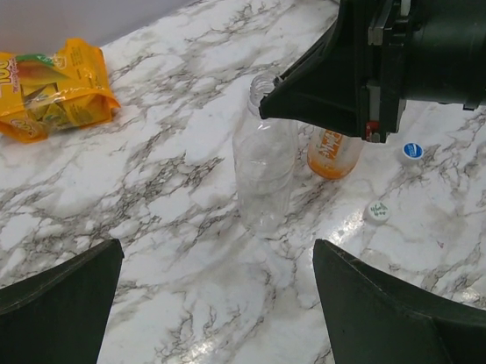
For the snack packet seen at (44, 95) to get to the orange bottle seen at (334, 153), it must be dragged across the image to the right.
The side of the image the snack packet seen at (44, 95) must move toward to reach the white cap seen at (377, 213) is the right.
The way the white cap seen at (377, 213) must go, vertically in the frame, to land at the orange bottle seen at (334, 153) is up.
The vertical direction in the picture that takes the white cap seen at (377, 213) to the snack packet seen at (44, 95) is up.
